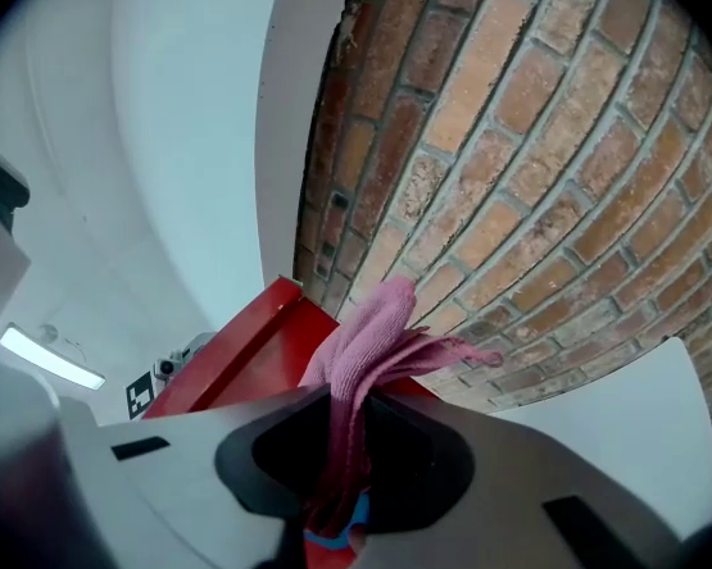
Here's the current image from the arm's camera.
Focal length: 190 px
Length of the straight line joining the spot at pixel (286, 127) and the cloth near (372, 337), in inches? 10.6 inches.
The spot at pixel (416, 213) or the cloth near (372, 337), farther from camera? The spot at pixel (416, 213).
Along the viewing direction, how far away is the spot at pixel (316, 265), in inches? 19.3 inches.
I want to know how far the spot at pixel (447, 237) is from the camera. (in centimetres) 27.8 centimetres.
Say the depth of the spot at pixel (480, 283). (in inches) 11.2 inches.
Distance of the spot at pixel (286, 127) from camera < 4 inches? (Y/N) N.
